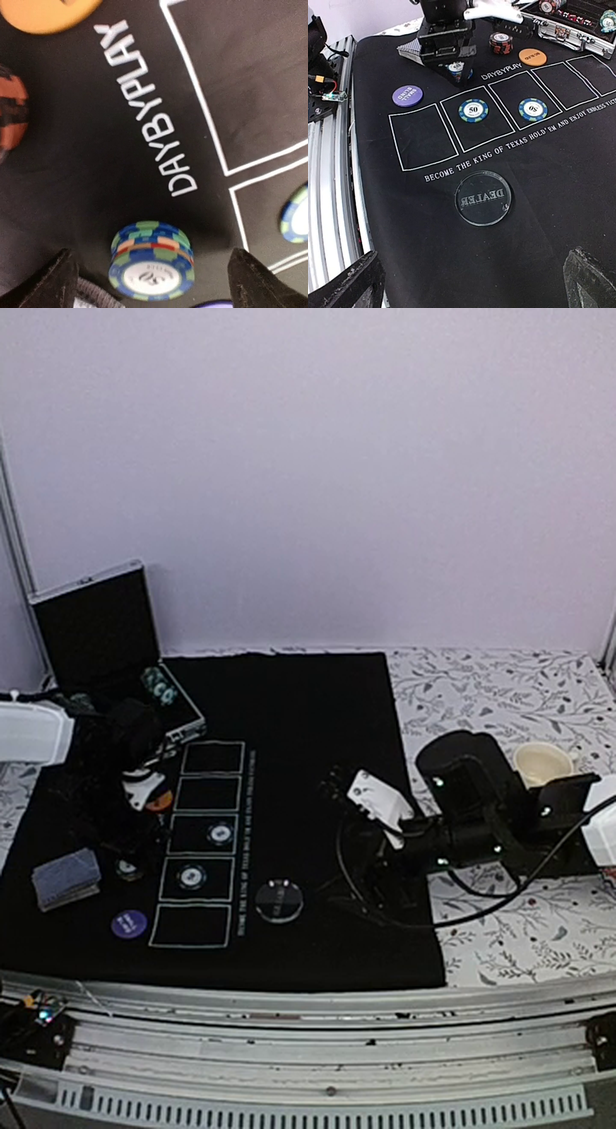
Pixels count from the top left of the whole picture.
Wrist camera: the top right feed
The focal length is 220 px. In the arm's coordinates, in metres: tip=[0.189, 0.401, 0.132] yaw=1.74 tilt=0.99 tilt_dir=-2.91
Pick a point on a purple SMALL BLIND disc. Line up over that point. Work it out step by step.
Purple SMALL BLIND disc: at (407, 95)
Going straight down, the gripper lands at: (486, 270)
Error right in the picture ≈ -0.106 m
Error up in the picture ≈ 0.238 m
Picture right, in the arm's axes = (cos(yaw), sin(yaw)) = (cos(1.74), sin(1.74)) = (-0.168, 0.986)
Picture up, in the arm's axes = (-sin(yaw), cos(yaw)) = (-0.986, -0.168)
Move = error right × picture right + error up × picture up = -0.106 × (-0.168, 0.986) + 0.238 × (-0.986, -0.168) = (-0.217, -0.144) m
New position = tip + move = (0.189, 0.401) + (-0.217, -0.144) = (-0.028, 0.257) m
Distance to move = √((-0.217)² + (-0.144)²) = 0.260 m
Lined up already (within 0.02 m)? 0.260 ≥ 0.02, so no
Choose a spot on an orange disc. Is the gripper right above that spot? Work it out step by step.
Orange disc: at (532, 57)
Going straight down, the gripper lands at: (486, 270)
Error right in the picture ≈ 0.097 m
Error up in the picture ≈ 0.313 m
Picture right, in the arm's axes = (cos(yaw), sin(yaw)) = (cos(1.74), sin(1.74)) = (-0.168, 0.986)
Picture up, in the arm's axes = (-sin(yaw), cos(yaw)) = (-0.986, -0.168)
Move = error right × picture right + error up × picture up = 0.097 × (-0.168, 0.986) + 0.313 × (-0.986, -0.168) = (-0.325, 0.043) m
New position = tip + move = (0.189, 0.401) + (-0.325, 0.043) = (-0.136, 0.444) m
Distance to move = √((-0.325)² + 0.043²) = 0.328 m
Lined up (within 0.02 m)? 0.328 ≥ 0.02, so no
